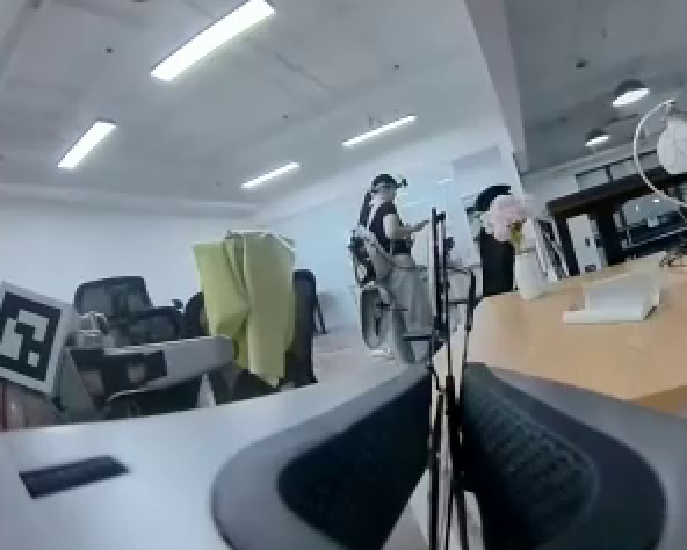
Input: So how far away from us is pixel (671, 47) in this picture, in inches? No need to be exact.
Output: I'd estimate 115 inches.
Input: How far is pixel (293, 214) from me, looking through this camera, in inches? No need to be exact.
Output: About 253 inches.
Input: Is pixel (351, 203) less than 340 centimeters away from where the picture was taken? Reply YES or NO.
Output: NO
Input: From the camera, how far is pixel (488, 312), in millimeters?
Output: I'd say 922 millimeters.
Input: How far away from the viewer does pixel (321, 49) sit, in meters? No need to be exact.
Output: It's 3.67 meters away.
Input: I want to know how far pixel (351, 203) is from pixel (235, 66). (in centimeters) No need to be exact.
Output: Roughly 290 centimeters in a straight line.
